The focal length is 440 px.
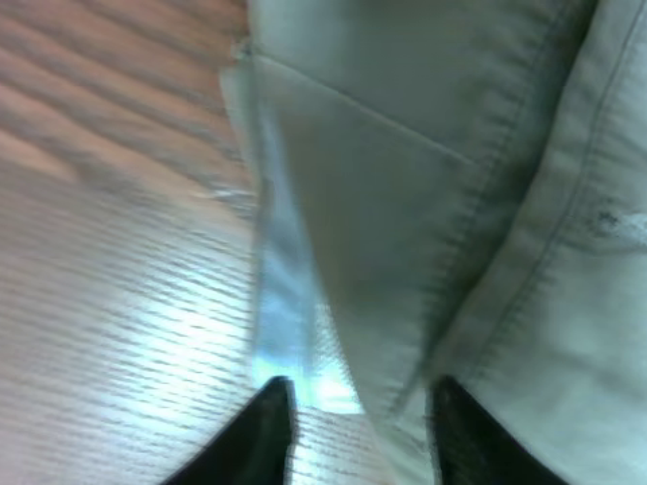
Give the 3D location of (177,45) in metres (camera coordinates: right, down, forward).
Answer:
(-0.044, -0.060, 0.137)

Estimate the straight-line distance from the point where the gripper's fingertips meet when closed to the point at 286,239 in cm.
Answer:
6.9

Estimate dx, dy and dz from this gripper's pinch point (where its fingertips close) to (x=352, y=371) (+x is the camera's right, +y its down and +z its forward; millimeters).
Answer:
(3, 13, 64)

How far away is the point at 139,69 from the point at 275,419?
0.113 metres

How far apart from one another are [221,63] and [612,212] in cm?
14.2

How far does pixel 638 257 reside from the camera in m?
0.151

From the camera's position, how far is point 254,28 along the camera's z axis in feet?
0.451

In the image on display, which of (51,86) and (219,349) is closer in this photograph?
(51,86)

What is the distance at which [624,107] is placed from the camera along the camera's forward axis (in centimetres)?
14.2

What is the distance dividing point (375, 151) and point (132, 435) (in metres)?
0.133

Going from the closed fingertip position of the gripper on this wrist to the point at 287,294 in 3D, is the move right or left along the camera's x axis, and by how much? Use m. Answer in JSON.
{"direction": "left", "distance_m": 0.020}

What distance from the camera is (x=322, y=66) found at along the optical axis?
5.51 inches

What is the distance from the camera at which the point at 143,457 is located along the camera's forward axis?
16.6 cm

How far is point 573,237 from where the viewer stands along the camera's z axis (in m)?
0.148

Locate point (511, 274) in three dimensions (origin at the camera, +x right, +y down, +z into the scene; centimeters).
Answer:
(6.7, 1.1, 15.1)

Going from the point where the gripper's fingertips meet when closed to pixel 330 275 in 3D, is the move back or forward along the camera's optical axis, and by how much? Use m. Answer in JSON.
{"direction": "forward", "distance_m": 0.058}

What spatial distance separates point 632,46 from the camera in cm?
13.8

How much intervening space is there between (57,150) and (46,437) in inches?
3.94

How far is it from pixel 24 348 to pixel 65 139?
7.1 centimetres

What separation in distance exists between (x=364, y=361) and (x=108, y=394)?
0.091 meters

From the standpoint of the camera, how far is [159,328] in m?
0.156

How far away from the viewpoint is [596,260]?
15.0 centimetres

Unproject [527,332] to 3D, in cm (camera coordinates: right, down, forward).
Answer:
(7.4, 3.2, 15.1)
